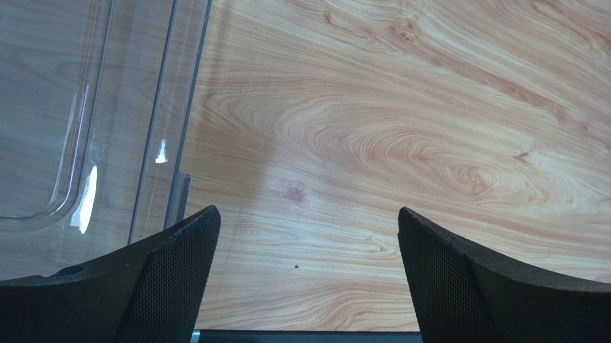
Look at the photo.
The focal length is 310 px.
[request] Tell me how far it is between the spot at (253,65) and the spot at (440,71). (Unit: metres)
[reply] 0.174 metres
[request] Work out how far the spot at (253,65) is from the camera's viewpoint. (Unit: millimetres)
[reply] 227 millimetres
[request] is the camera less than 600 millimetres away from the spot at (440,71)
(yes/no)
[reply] yes
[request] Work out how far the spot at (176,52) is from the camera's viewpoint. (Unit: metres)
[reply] 0.207 metres
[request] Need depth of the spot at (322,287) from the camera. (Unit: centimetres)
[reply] 27.0 centimetres
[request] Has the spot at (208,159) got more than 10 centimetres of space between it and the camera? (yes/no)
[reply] yes
